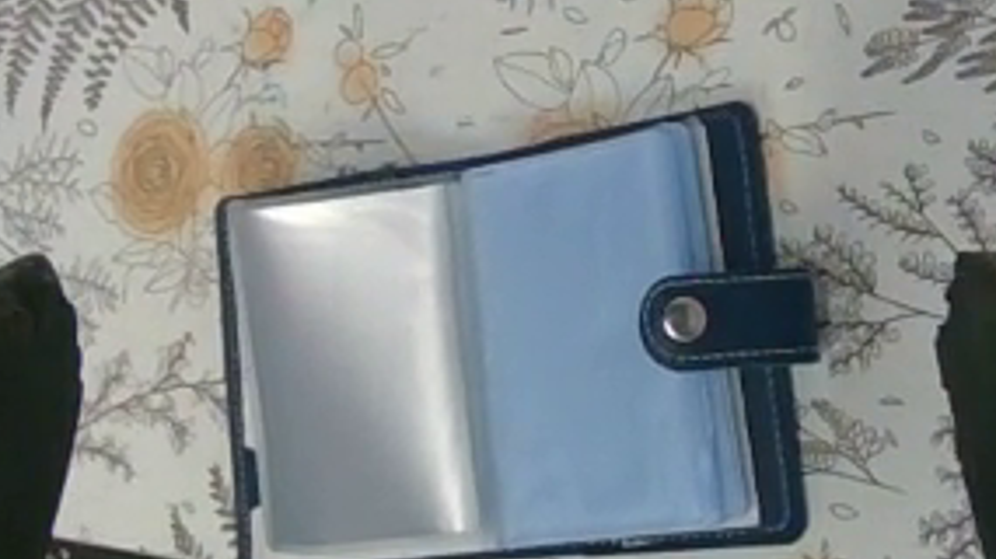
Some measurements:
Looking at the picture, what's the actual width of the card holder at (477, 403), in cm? Approximately 9.8 cm.
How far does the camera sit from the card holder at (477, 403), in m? Approximately 0.381 m.
